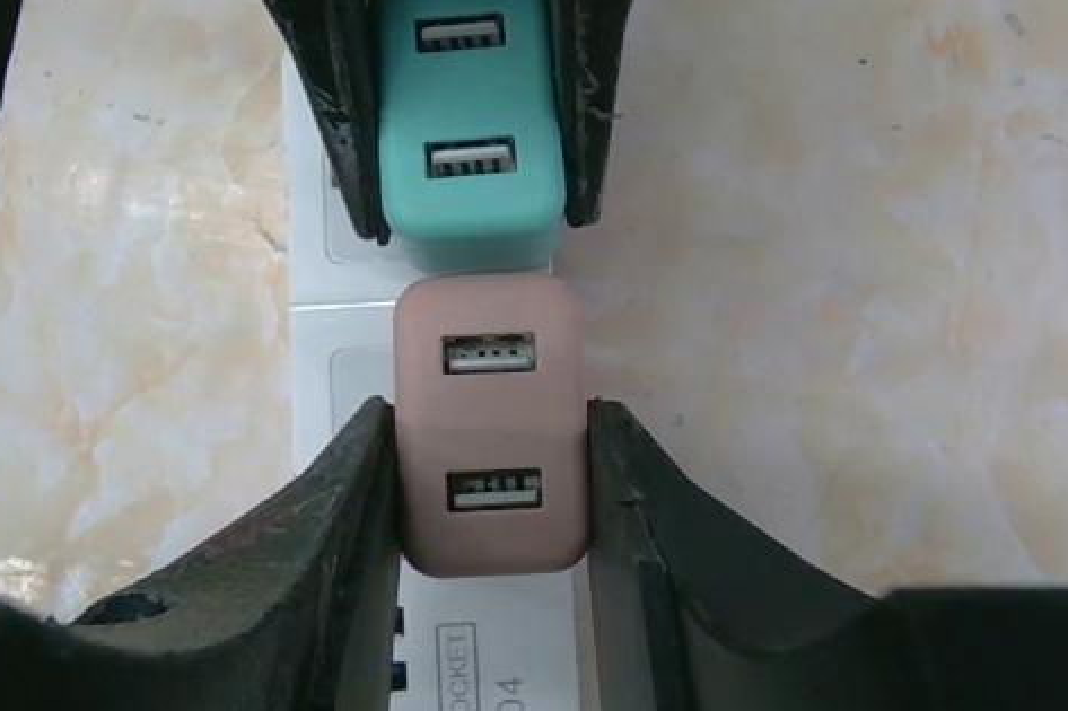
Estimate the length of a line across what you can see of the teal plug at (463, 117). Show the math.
Actual size: about 2.4 cm
Opposite edges: (379, 122), (555, 112)
Size in pixels = sqrt((555 - 379)^2 + (122 - 112)^2) = 176 px
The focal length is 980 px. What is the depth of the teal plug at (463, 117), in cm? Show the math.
Depth = focal length * actual size / size in pixels = 980 * 2.4 / 176 = 13.4 cm
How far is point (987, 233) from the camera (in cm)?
21.6
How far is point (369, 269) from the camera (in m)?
0.21
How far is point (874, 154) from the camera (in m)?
0.22
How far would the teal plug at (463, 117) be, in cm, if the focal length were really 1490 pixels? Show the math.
Depth = focal length * actual size / size in pixels = 1490 * 2.4 / 176 = 20.3 cm
